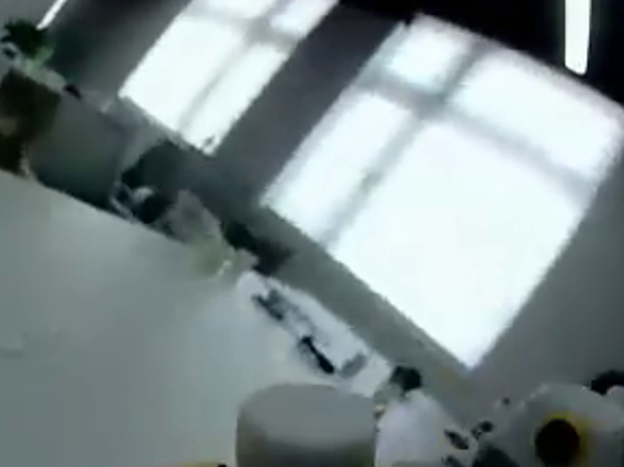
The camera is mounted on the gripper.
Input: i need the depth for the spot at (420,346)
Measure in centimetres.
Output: 244.0 cm
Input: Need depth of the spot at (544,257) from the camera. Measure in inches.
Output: 91.2 in
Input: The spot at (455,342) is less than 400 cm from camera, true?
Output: yep
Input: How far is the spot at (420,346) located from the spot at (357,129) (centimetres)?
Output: 146.5 cm
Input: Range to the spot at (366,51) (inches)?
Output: 125.3 in
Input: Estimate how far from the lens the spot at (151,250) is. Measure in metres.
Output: 1.143 m
